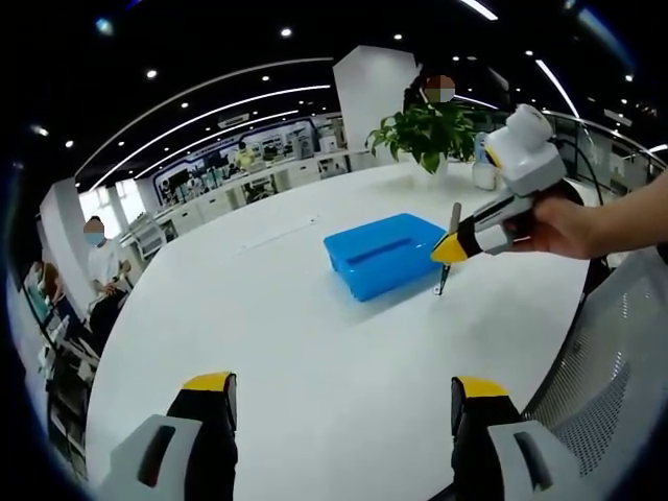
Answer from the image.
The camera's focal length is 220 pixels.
camera distance difference point 293,208 vs point 427,378 (m): 0.54
point 292,101 depth (m): 3.71
point 370,104 distance to camera (m): 2.28
point 482,349 depth value (m): 0.20
lens-to-point 445,330 distance (m): 0.23
point 389,348 depth (from camera) (m): 0.23
